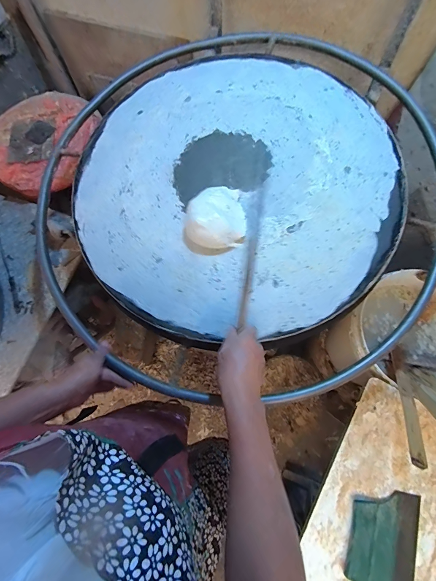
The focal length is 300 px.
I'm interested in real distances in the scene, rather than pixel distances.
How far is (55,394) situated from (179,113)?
22.99 inches

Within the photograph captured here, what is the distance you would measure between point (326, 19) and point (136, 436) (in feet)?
3.278

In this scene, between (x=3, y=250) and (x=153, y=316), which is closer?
(x=153, y=316)

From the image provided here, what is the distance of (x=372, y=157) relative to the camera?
58.0 cm

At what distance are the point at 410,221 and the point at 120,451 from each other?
60.4 cm

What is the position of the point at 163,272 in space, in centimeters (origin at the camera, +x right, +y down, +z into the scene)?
(-9.8, -3.3, 54.8)

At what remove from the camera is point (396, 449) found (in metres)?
0.602

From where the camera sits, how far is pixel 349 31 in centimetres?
74.3

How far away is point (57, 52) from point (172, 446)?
4.257 ft

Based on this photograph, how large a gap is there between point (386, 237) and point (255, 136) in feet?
1.059

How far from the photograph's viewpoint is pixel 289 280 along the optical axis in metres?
0.526

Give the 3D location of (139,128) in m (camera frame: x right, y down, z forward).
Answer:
(-0.168, -0.347, 0.646)

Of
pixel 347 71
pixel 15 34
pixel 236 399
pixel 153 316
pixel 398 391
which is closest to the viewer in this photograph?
pixel 236 399

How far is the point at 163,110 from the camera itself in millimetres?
651

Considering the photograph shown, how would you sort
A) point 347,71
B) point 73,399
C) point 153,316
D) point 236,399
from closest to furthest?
point 236,399, point 73,399, point 153,316, point 347,71

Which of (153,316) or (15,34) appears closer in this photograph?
(153,316)

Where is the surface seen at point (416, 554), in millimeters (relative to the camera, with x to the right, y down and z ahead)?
(367, 486, 557)

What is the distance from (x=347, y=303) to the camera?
0.511 metres

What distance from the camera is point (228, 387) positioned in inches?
16.11

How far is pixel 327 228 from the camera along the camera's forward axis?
54.5 centimetres

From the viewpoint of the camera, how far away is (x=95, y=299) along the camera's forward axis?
4.608 ft

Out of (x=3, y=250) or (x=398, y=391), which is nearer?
(x=398, y=391)

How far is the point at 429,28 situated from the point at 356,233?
559 mm
